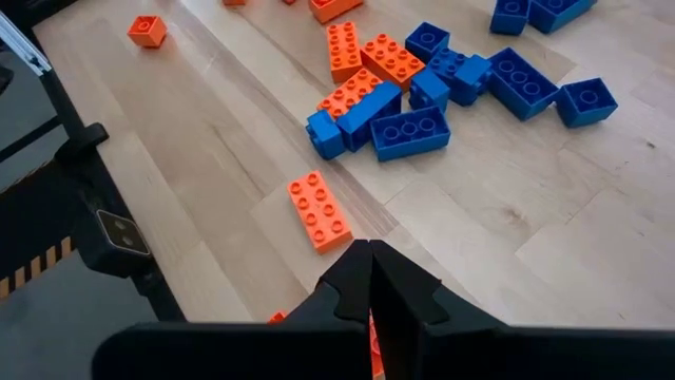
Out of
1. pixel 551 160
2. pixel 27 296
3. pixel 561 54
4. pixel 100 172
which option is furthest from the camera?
pixel 27 296

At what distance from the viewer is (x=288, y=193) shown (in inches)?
11.48

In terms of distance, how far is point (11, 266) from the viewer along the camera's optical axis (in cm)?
127.5

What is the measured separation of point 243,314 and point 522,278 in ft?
0.714

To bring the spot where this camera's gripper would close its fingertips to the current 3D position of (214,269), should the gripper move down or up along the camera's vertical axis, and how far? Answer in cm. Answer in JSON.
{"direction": "down", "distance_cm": 4.9}

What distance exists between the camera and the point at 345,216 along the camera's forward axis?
297 millimetres

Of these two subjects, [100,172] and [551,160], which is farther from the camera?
[100,172]

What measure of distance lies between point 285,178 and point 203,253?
0.098m

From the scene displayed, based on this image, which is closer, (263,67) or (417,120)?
(417,120)

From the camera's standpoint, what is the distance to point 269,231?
0.301 metres

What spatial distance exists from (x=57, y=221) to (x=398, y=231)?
1548 mm

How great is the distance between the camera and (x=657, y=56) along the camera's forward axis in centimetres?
31.5

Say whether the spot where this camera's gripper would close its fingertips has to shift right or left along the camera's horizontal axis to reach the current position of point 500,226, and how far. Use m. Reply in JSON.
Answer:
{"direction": "right", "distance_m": 0.118}

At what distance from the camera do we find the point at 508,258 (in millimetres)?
262

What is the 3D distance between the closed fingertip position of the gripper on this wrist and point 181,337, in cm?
7.9

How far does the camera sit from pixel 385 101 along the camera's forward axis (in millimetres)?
302

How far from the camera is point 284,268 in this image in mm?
285

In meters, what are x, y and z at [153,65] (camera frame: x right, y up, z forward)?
(-0.226, 0.152, 0.413)

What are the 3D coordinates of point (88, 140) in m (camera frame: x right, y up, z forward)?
(-0.272, 0.054, 0.368)

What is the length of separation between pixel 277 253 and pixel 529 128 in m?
0.248

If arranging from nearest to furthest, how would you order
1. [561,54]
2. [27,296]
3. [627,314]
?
[627,314] < [561,54] < [27,296]

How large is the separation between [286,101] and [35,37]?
0.404 metres

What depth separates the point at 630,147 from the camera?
28.3 centimetres

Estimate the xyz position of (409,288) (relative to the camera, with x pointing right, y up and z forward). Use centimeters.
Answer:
(1.5, -2.0, 7.2)

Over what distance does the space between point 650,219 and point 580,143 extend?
0.077 m

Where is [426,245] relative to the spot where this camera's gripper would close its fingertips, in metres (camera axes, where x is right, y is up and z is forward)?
(0.059, -0.025, 0.166)

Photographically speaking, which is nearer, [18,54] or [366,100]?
[366,100]
